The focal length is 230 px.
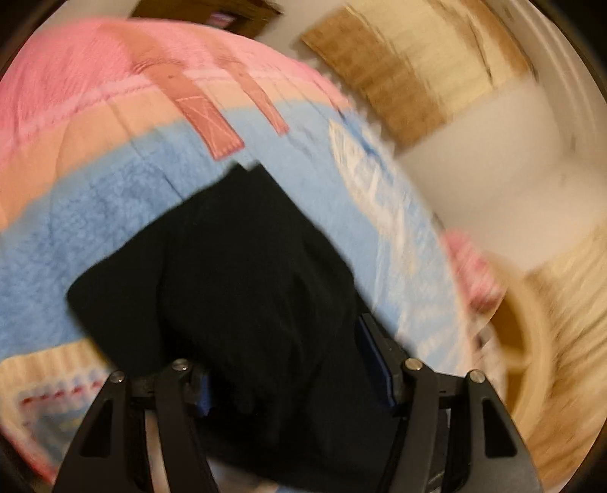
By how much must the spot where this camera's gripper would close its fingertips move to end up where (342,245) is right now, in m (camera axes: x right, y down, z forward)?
(0.050, -0.049, 0.118)

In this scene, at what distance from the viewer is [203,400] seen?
6.1 centimetres

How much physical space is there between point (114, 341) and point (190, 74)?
241 millimetres

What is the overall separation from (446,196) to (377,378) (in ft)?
8.524

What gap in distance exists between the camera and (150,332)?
91mm

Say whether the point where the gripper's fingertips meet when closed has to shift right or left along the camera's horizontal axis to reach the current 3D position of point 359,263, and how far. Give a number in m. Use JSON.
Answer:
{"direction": "right", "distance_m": 0.072}

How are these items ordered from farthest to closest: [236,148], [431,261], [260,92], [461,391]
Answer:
[431,261], [260,92], [236,148], [461,391]

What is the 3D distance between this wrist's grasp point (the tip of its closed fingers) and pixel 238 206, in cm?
8.1

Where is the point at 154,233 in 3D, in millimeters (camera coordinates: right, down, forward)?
(-80, -14, 113)

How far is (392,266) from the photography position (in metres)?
0.345

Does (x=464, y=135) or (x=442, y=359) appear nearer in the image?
(x=442, y=359)

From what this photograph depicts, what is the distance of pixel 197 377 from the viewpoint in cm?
7.0

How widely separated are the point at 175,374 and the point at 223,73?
0.298 meters

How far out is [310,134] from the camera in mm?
321

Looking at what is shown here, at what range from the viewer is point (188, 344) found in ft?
0.310

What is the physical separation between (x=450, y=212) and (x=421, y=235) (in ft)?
6.467

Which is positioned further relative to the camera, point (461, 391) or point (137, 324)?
point (137, 324)

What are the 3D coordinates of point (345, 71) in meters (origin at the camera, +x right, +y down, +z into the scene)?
(0.440, -1.685, 1.550)

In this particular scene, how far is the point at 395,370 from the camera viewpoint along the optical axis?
7.0 cm

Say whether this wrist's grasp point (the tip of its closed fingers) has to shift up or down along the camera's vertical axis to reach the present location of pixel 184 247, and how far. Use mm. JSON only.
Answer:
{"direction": "up", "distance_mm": 41}

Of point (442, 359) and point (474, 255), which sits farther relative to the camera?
point (474, 255)

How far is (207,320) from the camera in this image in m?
0.103

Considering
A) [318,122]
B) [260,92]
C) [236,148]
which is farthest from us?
[318,122]

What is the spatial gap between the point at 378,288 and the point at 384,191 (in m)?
0.324

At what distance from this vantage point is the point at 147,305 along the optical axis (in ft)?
0.313

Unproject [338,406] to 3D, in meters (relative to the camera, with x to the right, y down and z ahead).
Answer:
(0.031, 0.112, 0.149)

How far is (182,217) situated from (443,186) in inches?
100.54
